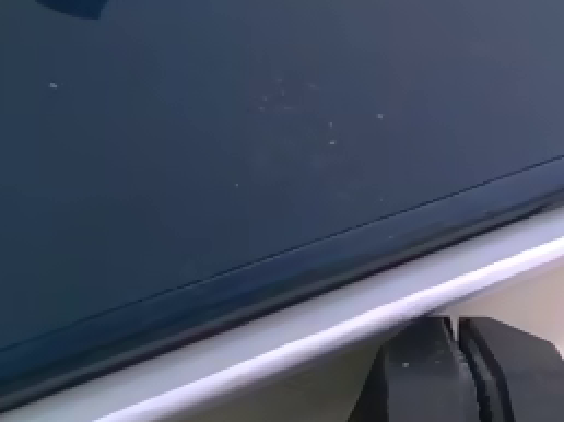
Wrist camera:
est. distance the spot at pixel [252, 108] to the spot at pixel [158, 71] (millimeters) = 10
camera depth of the spot at pixel [53, 350] (millimeters) = 76
distance from camera to the spot at pixel [324, 49] (millimeters) = 91
the spot at pixel [252, 108] depth (millimeters) = 87
spatial distance the spot at pixel [53, 350] to the spot at pixel [3, 31] (millimeters) = 31
the spot at pixel [158, 71] z distance from camera (millimeters) = 86
depth reading for the spot at pixel [530, 346] (millimeters) = 84
Euclidean the spot at pixel [324, 49]–the spot at pixel [451, 405] (millimeters) = 39
